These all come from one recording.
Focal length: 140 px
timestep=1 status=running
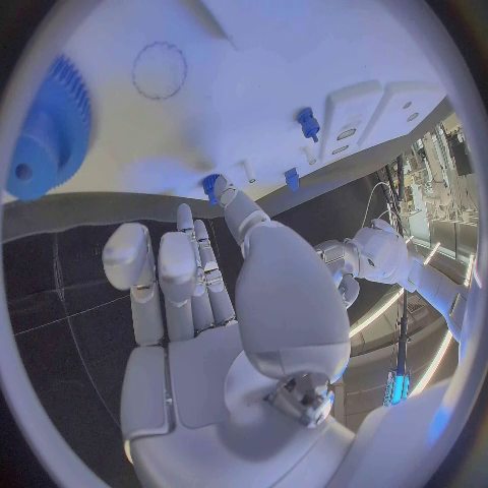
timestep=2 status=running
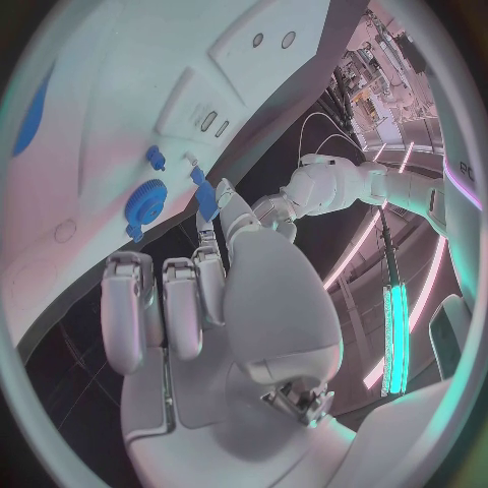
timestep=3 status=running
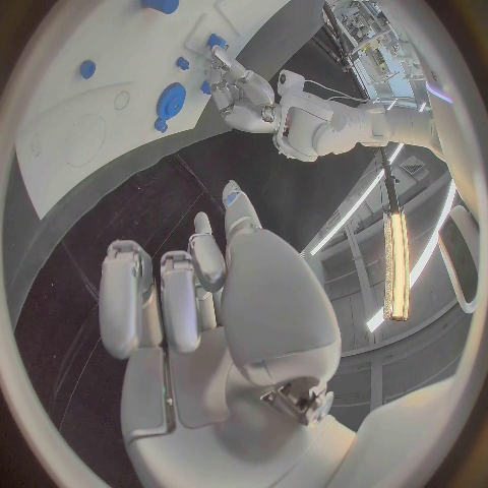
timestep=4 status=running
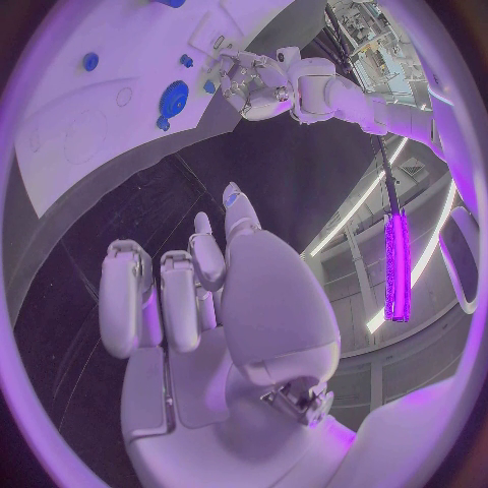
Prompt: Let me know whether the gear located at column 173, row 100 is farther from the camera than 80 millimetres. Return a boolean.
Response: True

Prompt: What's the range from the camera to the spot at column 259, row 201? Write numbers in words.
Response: One thousand thirty millimetres

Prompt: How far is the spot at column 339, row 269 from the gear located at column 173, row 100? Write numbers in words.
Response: Three thousand two hundred forty-three millimetres

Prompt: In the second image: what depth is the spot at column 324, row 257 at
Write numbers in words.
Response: One thousand one hundred eight millimetres

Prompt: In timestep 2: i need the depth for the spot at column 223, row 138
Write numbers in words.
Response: One hundred ninety-one millimetres

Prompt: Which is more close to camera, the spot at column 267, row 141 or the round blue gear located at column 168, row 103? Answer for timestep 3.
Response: The round blue gear located at column 168, row 103

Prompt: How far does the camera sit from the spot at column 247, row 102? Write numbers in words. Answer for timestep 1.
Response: Sixty-six millimetres

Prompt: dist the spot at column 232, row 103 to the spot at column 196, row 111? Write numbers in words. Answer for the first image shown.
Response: Twenty-one millimetres

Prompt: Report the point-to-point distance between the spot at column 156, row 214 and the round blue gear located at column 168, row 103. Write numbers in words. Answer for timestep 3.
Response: Six hundred twenty-five millimetres

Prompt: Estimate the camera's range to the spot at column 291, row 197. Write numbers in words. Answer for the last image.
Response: One thousand fifty-four millimetres

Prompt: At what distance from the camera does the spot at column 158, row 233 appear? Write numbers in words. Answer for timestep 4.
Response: Six hundred seventy-four millimetres

